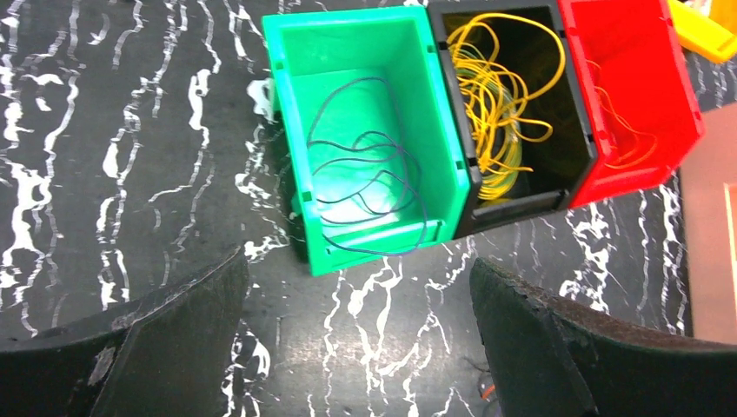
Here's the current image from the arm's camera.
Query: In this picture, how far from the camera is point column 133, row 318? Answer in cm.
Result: That's 8.0 centimetres.
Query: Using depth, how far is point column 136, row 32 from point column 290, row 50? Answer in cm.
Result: approx 13.6 centimetres
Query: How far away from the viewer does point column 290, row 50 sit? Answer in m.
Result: Depth: 0.279 metres.
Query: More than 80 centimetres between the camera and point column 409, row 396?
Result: no
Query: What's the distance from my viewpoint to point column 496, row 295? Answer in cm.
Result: It's roughly 11.8 centimetres from the lens.
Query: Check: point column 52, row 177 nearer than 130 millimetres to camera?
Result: no
